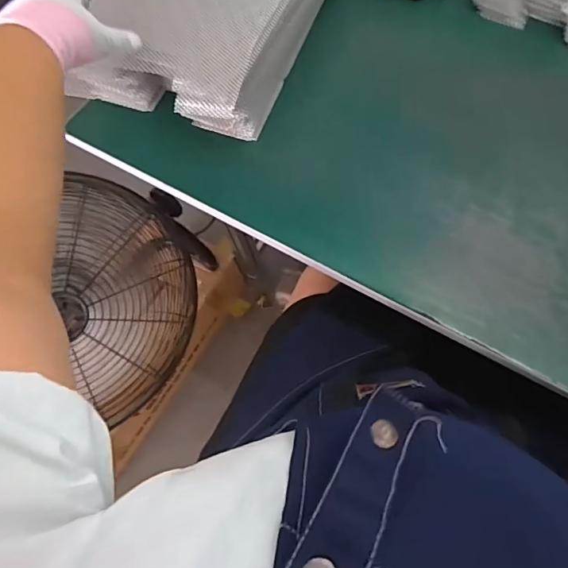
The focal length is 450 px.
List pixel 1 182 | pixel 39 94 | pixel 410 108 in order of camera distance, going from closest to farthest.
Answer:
pixel 1 182, pixel 39 94, pixel 410 108

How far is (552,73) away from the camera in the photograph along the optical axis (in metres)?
0.53

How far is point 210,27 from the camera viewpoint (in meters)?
0.49

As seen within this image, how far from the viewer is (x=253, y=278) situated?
1201 millimetres

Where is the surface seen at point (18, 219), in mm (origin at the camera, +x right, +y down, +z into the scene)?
(-157, -43, 291)

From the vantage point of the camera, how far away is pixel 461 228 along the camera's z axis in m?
0.48

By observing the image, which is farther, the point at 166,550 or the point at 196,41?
the point at 196,41

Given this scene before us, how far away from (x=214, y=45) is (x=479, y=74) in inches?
13.57

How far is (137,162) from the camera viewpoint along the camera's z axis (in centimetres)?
52.9

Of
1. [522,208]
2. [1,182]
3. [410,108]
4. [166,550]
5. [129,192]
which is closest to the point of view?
[166,550]

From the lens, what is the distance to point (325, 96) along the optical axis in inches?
22.78

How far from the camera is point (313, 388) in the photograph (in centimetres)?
48.4

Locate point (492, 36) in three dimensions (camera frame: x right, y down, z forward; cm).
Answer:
(29.6, -35.3, 55.2)

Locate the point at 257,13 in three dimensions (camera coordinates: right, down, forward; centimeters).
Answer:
(-3.0, -31.5, 48.0)

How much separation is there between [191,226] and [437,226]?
62.8cm

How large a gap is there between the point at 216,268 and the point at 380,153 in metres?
0.61

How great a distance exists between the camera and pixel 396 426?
249 millimetres

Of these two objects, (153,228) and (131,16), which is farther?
(153,228)

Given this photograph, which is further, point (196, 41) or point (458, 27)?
point (458, 27)

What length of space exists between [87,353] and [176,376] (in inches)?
15.21

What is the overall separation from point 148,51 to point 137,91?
6.7cm

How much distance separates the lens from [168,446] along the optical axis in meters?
1.15

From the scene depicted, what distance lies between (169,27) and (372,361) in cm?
44.7
